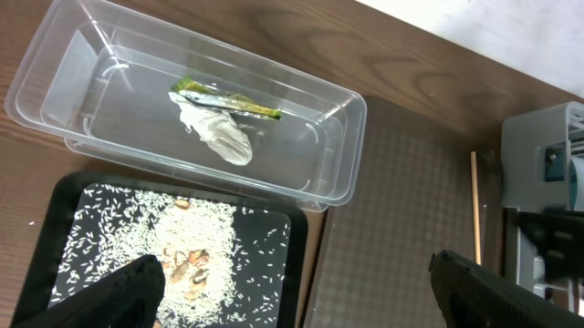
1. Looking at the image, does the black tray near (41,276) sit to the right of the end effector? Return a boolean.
False
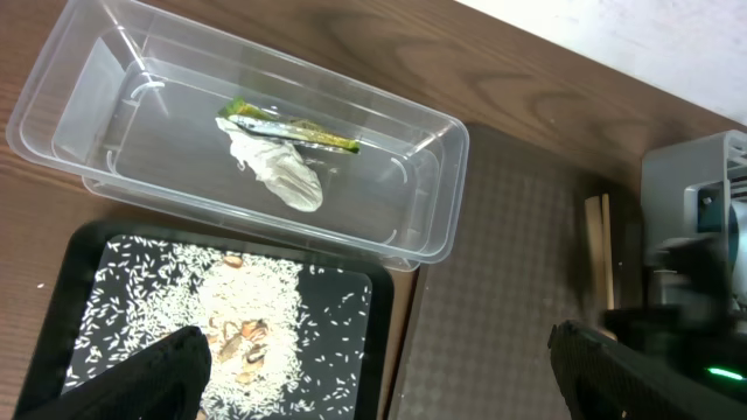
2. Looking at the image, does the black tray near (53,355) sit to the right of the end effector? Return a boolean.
False
